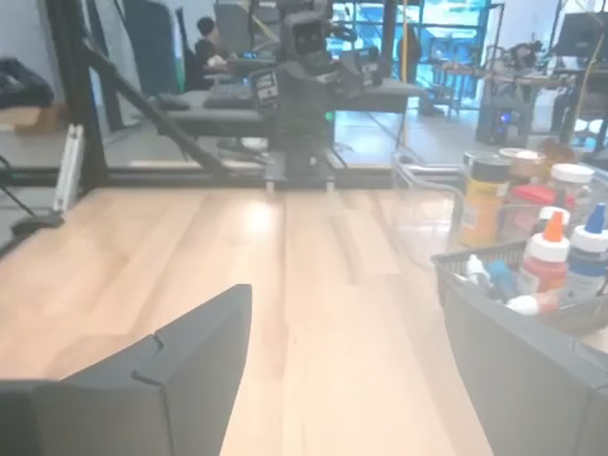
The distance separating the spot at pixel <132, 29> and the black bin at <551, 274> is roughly 201 inches.
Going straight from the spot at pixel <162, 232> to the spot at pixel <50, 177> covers 13 inches.
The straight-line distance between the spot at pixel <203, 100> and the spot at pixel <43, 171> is 22 inches.
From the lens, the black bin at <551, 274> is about 13 inches away.
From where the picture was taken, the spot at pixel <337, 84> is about 22 inches away.
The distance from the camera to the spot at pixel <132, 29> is 176 inches.
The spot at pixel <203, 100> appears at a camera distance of 48 inches.
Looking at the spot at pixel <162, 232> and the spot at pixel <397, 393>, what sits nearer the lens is the spot at pixel <397, 393>.
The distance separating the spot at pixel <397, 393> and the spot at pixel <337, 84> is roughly 16 inches.
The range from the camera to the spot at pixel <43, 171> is 30 inches.
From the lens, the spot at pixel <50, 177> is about 29 inches away.
